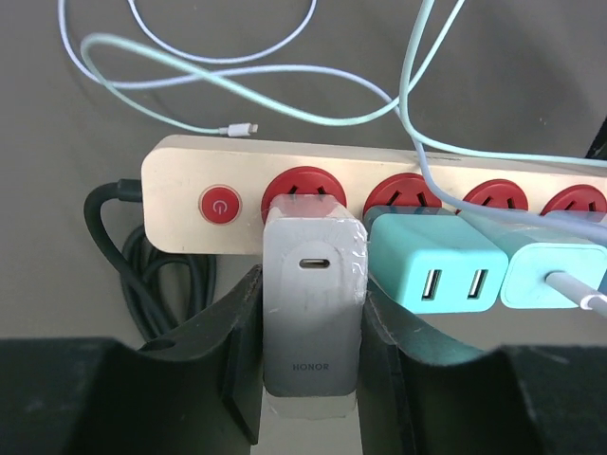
Question: Answer this for the image: pixel (x=530, y=141) closer to the camera than pixel (x=456, y=263)?
A) Yes B) No
Answer: B) No

Question: Is distance camera to pixel (x=429, y=356) smaller than 150 millimeters?
A) No B) Yes
Answer: B) Yes

Question: Checking: how far is pixel (x=473, y=53) from my camera right now?
A) 444 millimeters B) 644 millimeters C) 306 millimeters D) 211 millimeters
Answer: C) 306 millimeters

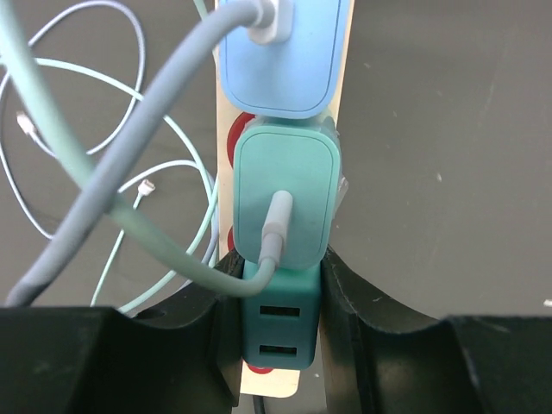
Question: Answer this for the image: pixel (x=310, y=305) closer to the camera than pixel (x=443, y=14)?
A) Yes B) No
Answer: A) Yes

Question: Is distance camera to pixel (x=458, y=54) smaller than 500 millimeters?
A) No B) Yes
Answer: B) Yes

Question: Checking: how far is pixel (x=349, y=242) from my camera right now?
A) 126 millimeters B) 213 millimeters
Answer: B) 213 millimeters

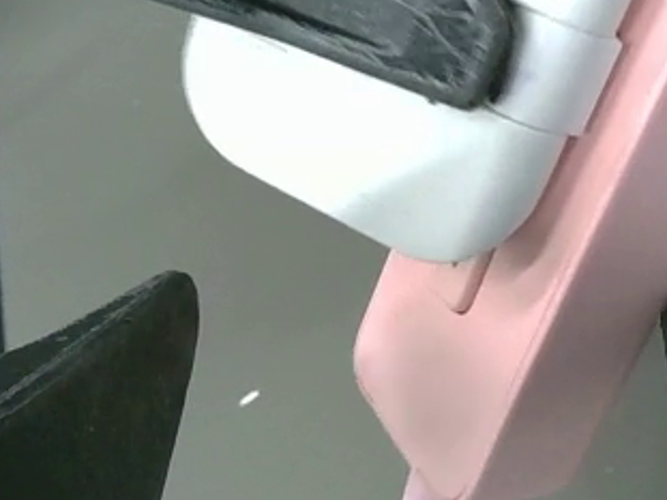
Question: Answer this for the image: pixel (x=432, y=59) closer to the camera than pixel (x=629, y=488)?
A) No B) Yes
Answer: B) Yes

Question: Is distance camera to pixel (x=625, y=104) smaller than 60 millimeters?
A) No B) Yes
Answer: A) No

Question: Checking: how far is pixel (x=337, y=123) from my camera right now?
A) 71 millimeters B) 116 millimeters
Answer: B) 116 millimeters

